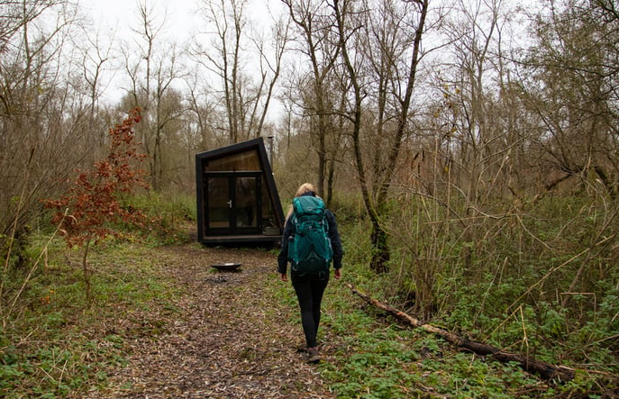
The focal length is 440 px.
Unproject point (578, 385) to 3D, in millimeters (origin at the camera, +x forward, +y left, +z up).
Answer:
(3352, -2054, -1416)

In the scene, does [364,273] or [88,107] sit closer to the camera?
[88,107]

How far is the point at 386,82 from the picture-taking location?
33.4 feet

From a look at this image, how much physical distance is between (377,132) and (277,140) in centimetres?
2861

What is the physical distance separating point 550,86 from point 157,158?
2496 cm

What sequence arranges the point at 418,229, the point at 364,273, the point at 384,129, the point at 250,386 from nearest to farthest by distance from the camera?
the point at 250,386 < the point at 418,229 < the point at 364,273 < the point at 384,129

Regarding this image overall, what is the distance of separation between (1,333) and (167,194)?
656 inches

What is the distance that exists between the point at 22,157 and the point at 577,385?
19.5 ft

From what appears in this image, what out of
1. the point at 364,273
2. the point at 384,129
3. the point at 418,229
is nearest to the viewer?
the point at 418,229

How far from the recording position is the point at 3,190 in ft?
15.7

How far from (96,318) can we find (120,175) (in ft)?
7.93

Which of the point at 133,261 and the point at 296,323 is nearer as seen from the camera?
the point at 296,323

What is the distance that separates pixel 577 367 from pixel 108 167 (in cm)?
662

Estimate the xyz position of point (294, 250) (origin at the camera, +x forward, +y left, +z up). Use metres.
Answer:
(4.57, 0.16, -0.54)

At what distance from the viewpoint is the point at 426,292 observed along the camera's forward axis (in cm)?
578

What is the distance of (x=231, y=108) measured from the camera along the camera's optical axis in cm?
2845

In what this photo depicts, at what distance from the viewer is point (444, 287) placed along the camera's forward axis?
18.5ft

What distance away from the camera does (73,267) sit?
8060mm

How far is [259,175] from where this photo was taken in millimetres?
13874

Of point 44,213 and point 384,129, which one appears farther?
point 384,129

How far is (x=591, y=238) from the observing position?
530cm

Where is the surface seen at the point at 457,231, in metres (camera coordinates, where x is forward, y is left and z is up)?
(6.04, -2.03, -0.43)

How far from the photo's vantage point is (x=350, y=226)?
16.5 metres
